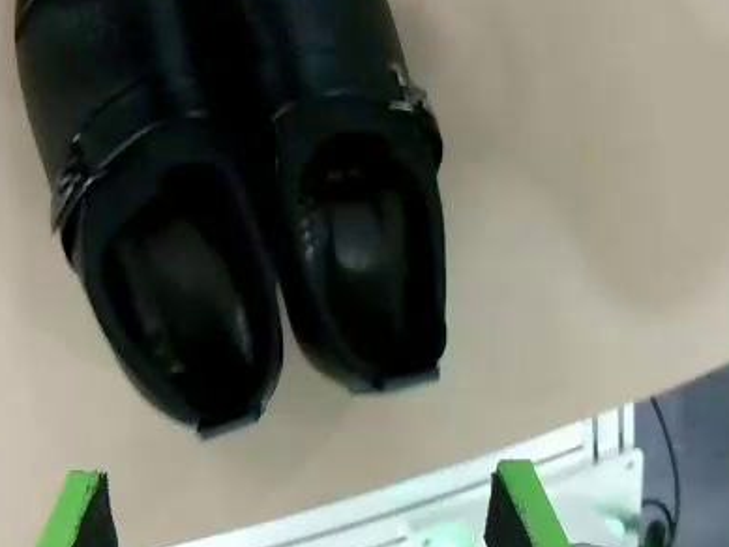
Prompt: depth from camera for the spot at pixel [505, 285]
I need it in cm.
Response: About 38.5 cm from the camera.

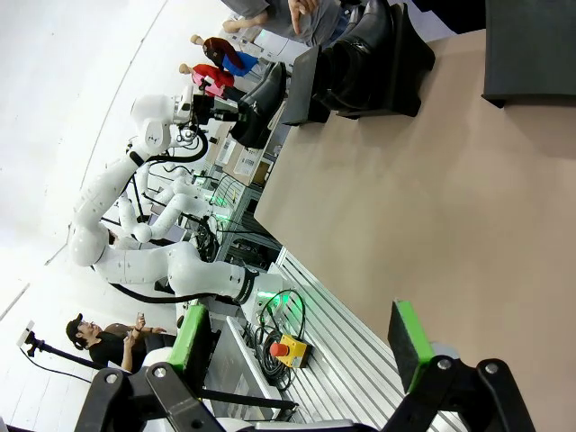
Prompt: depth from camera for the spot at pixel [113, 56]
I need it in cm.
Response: About 320.0 cm from the camera.

